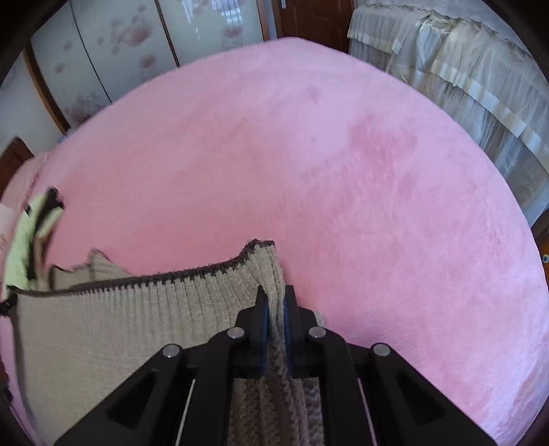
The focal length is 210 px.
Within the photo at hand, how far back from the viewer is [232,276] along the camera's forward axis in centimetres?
14.7

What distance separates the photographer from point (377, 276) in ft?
0.45

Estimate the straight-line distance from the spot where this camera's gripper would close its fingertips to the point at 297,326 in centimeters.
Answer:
4.8

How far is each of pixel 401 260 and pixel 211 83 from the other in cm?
55.6

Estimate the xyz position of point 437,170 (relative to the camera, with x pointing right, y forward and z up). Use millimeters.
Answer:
(179, 171, 73)

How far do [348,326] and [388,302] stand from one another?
34 millimetres

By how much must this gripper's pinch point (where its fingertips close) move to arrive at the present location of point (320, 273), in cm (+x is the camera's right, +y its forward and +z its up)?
(3.1, 1.6, 1.0)

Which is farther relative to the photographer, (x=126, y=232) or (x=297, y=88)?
(x=297, y=88)

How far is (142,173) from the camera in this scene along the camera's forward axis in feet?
0.81

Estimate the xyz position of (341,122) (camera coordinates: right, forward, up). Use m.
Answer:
(0.084, 0.230, 0.146)

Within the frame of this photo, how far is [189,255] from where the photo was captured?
16.9 cm

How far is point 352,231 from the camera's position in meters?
0.16

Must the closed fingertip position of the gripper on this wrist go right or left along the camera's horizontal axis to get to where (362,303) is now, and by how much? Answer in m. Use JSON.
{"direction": "right", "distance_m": 0.058}

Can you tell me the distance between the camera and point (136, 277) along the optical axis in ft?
0.53

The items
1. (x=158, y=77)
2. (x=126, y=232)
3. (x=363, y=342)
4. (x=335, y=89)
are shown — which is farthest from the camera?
(x=158, y=77)

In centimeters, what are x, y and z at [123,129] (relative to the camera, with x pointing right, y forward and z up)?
(-39.7, 38.7, 27.9)

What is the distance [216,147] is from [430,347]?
300 mm

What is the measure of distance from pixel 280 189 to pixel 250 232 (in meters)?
0.05

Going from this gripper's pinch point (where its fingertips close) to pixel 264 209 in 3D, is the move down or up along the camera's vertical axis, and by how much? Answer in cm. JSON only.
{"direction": "up", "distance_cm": 6.0}

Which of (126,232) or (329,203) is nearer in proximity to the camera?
(329,203)

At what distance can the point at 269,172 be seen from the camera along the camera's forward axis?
0.661 ft

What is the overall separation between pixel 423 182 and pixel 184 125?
0.36 meters

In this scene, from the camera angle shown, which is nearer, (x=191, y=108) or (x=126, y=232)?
(x=126, y=232)

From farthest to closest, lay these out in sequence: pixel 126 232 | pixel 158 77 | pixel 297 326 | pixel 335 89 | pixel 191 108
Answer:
pixel 158 77
pixel 191 108
pixel 335 89
pixel 126 232
pixel 297 326

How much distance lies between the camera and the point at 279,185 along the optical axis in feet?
0.63

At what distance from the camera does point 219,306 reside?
13.8 cm

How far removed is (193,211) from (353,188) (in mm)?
152
